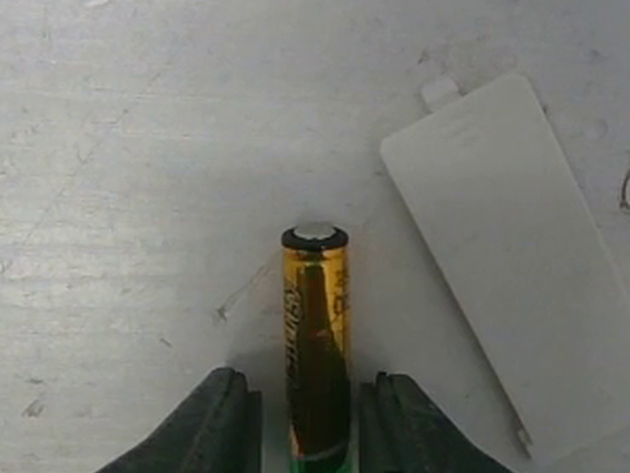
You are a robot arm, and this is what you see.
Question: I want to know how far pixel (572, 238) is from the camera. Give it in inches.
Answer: 5.5 in

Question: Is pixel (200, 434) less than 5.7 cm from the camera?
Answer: No

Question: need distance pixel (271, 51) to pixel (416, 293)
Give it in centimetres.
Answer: 4.3 cm

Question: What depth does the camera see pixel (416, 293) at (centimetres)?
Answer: 14.4 cm

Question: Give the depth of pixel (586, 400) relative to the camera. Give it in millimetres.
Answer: 149 mm

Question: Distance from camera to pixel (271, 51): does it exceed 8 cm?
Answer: Yes

